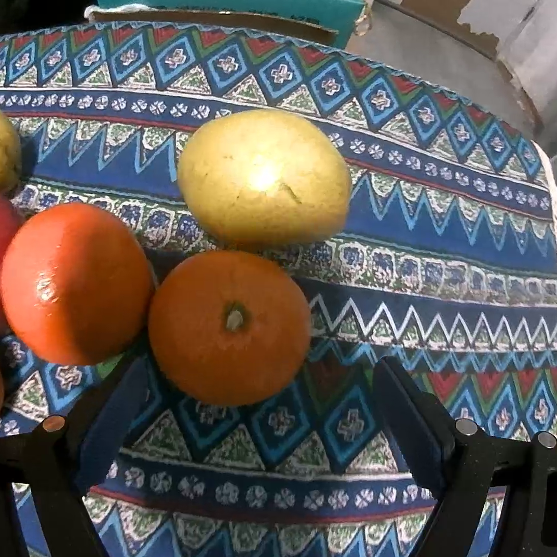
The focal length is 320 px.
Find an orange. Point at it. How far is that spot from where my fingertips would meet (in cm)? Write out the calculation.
Where the fingertips would meet: pixel (261, 363), depth ≈ 12.9 cm
Orange: pixel (227, 317), depth ≈ 10.4 cm
Forward = object depth - fingertip depth = 10.4 - 12.9 = -2.5 cm
Right of the fingertips ≈ -1.1 cm
Down from the fingertips ≈ -2.3 cm
Straight-line distance = sqrt(forward^2 + right^2 + down^2) = sqrt((-2.5)^2 + (-1.1)^2 + (-2.3)^2) = 3.6 cm
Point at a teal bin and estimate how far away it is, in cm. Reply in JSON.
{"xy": [334, 13], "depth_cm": 29.7}
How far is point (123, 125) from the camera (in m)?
0.17
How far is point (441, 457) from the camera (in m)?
0.06
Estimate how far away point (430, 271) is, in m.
0.17
